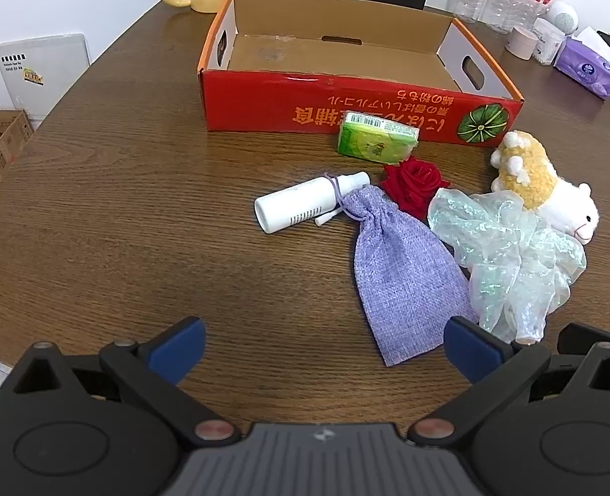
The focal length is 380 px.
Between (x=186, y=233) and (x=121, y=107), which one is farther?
(x=121, y=107)

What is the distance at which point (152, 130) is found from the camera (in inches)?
13.95

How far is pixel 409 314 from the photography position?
0.835ft

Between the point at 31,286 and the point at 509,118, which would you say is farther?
the point at 509,118

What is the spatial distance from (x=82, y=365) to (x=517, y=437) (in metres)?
0.10

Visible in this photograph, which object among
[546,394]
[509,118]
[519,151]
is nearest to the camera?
[546,394]

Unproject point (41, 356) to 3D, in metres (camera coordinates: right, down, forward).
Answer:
(-0.069, 0.029, 0.078)

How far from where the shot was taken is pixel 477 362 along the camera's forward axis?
11.0 cm

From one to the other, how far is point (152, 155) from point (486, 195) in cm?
30.6

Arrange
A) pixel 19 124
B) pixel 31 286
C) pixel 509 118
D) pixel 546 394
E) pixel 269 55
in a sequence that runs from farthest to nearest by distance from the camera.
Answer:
pixel 19 124, pixel 269 55, pixel 509 118, pixel 31 286, pixel 546 394

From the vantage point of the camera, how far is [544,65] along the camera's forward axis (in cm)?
57.8

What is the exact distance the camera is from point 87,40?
80.0cm

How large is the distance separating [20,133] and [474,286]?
4.657 feet

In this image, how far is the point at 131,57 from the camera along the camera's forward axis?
1.434 ft

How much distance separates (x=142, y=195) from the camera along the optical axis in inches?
12.11

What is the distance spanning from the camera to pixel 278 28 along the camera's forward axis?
0.47 metres

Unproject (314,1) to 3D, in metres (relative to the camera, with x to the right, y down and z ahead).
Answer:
(0.009, -0.336, 0.438)

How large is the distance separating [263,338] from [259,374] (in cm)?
2.6

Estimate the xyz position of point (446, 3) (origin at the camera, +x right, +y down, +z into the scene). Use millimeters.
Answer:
(304, -533, 654)

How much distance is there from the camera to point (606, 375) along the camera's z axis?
0.234ft

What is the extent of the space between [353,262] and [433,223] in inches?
2.75

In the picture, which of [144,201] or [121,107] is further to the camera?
[121,107]

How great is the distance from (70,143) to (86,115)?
0.05 meters
